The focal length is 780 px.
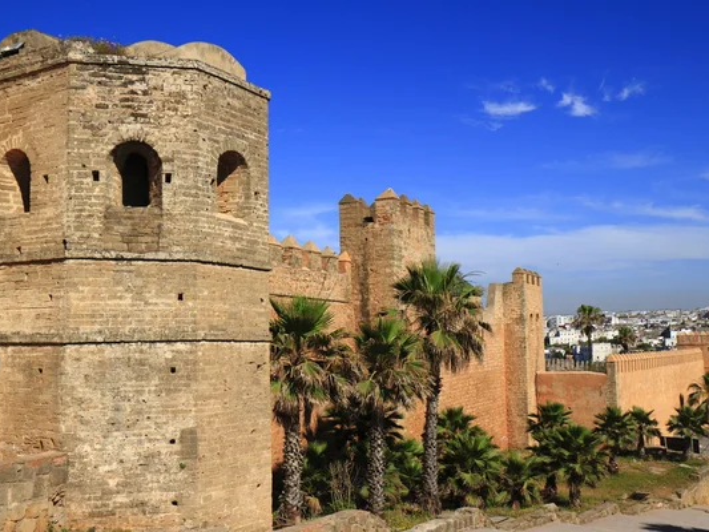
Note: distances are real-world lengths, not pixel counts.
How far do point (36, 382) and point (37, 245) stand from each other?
1811 mm

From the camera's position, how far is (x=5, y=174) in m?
11.0

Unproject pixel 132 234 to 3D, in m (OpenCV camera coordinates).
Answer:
(-2.96, -0.42, 10.39)

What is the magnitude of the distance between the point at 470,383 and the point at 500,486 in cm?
549

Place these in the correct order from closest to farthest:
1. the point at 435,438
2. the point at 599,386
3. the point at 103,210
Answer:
1. the point at 103,210
2. the point at 435,438
3. the point at 599,386

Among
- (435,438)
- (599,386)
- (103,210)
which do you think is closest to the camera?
(103,210)

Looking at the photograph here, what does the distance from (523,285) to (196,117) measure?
1843cm

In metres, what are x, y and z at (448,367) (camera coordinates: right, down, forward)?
(2.05, 2.22, 17.02)

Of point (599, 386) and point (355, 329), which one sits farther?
point (599, 386)

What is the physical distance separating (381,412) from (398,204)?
21.5ft

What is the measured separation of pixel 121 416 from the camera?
398 inches

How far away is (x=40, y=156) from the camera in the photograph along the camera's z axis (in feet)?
34.2

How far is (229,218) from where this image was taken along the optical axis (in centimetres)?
1126

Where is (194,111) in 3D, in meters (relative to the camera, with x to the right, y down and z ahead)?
(-2.19, -2.13, 10.70)

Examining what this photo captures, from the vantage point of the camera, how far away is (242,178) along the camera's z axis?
11701 millimetres

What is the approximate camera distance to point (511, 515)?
17368mm

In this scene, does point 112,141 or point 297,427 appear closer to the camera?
point 112,141

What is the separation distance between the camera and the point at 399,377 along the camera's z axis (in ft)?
49.3

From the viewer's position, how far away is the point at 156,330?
10339mm

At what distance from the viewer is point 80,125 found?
10.2 m

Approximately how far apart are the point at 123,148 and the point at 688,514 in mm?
17961

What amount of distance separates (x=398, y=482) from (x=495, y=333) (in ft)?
35.1

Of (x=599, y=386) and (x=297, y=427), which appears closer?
(x=297, y=427)
